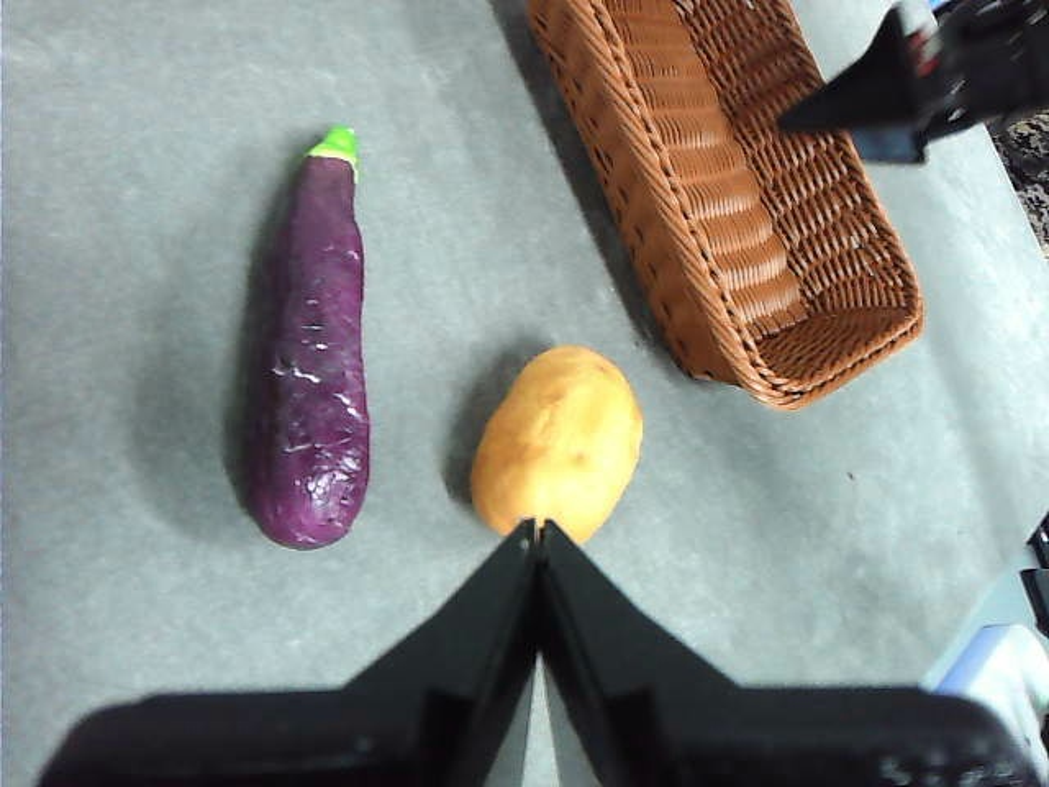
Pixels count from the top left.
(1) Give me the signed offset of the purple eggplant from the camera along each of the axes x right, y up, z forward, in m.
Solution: (-0.071, -0.003, 0.230)
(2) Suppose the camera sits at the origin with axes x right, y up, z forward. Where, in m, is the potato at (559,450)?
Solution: (0.008, -0.020, 0.269)
